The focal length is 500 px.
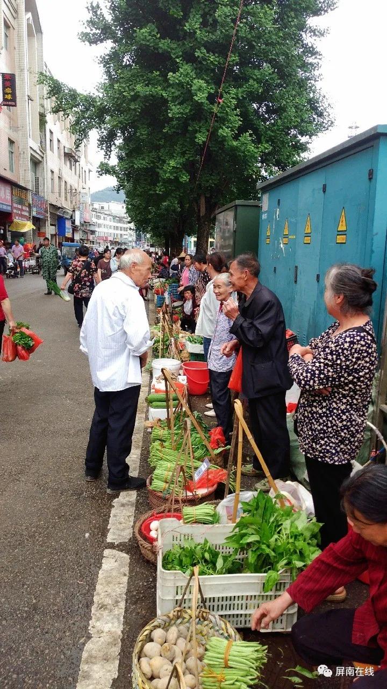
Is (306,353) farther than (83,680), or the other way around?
(306,353)

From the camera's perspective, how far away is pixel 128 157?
48.3 feet

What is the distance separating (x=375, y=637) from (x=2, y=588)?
6.91 ft

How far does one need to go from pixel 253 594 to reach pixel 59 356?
23.2 ft

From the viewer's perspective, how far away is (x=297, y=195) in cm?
611

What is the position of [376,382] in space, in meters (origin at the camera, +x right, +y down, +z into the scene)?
(1.47, 0.31, 3.99)

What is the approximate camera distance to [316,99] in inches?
557

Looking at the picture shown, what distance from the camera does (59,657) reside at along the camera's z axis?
2473 mm

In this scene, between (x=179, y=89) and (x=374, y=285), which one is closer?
(x=374, y=285)

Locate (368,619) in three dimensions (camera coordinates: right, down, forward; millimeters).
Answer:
(712, 1119, 2023)

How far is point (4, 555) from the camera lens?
3254mm

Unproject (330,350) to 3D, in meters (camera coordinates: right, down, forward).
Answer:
(0.75, 0.03, 2.71)

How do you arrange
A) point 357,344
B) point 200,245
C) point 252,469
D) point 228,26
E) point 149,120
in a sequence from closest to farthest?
point 357,344 → point 252,469 → point 228,26 → point 149,120 → point 200,245

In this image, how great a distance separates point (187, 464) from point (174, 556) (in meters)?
1.15

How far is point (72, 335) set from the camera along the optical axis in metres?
11.0

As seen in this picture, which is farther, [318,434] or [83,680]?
[318,434]

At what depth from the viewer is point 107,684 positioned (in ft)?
7.59

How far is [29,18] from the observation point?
33.4 meters

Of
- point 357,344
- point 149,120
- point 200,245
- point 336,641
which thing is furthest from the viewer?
point 200,245

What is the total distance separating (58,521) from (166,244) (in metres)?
32.5

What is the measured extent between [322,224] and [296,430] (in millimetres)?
2820

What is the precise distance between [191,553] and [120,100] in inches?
513

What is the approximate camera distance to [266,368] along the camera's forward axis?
3.85 metres
